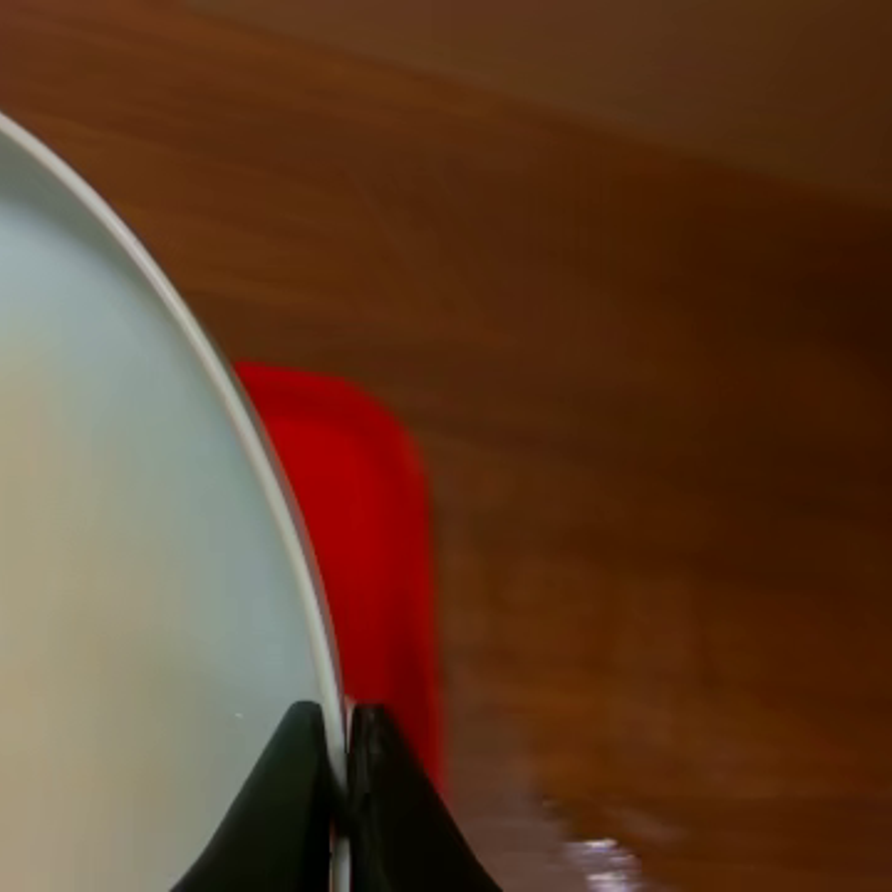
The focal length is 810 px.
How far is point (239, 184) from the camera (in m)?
0.40
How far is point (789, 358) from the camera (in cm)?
48.8
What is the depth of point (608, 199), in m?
0.49
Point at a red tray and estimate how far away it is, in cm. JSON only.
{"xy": [340, 444], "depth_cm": 35.4}
